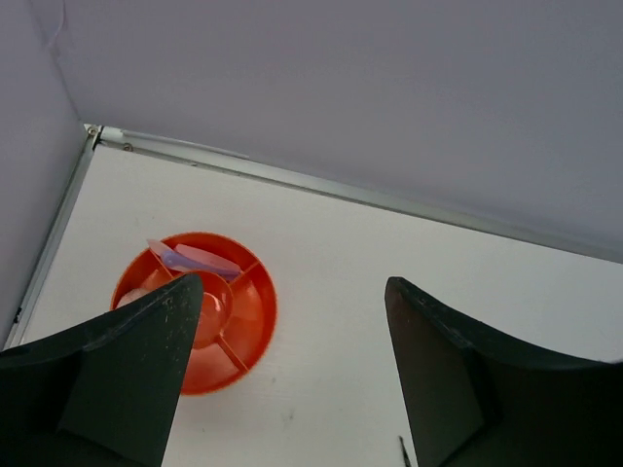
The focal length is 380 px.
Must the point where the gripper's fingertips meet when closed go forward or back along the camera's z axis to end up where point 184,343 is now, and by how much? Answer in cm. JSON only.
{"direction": "back", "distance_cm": 1.8}

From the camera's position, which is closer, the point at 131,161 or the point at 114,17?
the point at 114,17

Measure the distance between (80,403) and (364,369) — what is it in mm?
439

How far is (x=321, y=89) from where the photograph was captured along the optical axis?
0.398 m

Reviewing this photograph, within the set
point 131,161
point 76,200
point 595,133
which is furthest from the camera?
point 131,161

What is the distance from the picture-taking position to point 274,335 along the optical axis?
46.2cm

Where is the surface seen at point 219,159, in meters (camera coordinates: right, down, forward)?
(-0.124, -0.113, 0.535)

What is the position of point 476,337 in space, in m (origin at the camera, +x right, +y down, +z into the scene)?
(0.038, 0.022, 0.085)

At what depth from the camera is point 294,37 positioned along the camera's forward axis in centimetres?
34.2

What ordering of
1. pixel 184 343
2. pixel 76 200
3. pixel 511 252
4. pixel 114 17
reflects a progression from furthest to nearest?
pixel 511 252 > pixel 76 200 > pixel 114 17 > pixel 184 343

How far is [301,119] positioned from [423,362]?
387 mm

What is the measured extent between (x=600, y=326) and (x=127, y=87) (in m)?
0.753

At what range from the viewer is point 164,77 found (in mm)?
411

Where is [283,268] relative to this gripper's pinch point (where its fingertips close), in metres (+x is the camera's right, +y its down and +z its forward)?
(-0.025, 0.020, 0.346)

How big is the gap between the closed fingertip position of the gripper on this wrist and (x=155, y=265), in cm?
26.9

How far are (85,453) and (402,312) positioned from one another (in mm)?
93

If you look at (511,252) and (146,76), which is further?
(511,252)

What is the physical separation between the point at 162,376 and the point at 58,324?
1.237 ft

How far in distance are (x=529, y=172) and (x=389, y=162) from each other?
175mm

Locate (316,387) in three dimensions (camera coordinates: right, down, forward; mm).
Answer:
(11, 177, 453)

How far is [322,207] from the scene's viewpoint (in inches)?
21.30

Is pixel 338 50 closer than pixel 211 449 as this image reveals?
Yes

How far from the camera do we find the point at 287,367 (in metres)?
0.452

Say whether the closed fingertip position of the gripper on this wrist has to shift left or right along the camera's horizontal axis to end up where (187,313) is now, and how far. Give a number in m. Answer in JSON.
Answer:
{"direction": "left", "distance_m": 0.037}

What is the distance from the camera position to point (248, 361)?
38.5cm

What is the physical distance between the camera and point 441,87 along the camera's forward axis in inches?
14.62

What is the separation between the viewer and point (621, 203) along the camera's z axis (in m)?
0.517
